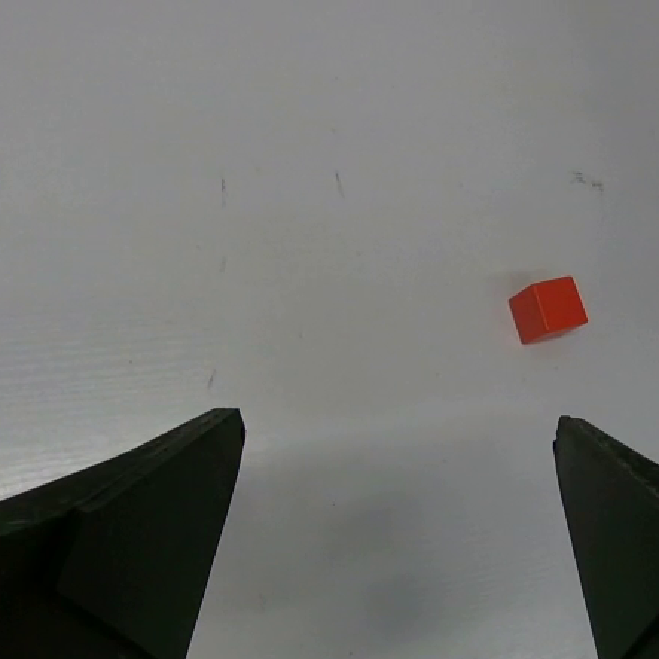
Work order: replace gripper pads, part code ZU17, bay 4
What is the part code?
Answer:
The part code is ZU17.
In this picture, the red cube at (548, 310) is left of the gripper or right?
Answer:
right
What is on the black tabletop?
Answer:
The surface is pale grey-white, with a red block on it.
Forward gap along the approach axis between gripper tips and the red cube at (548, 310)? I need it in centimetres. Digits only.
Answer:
15.0
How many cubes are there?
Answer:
There is one cube.
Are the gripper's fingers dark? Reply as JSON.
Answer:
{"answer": "yes"}
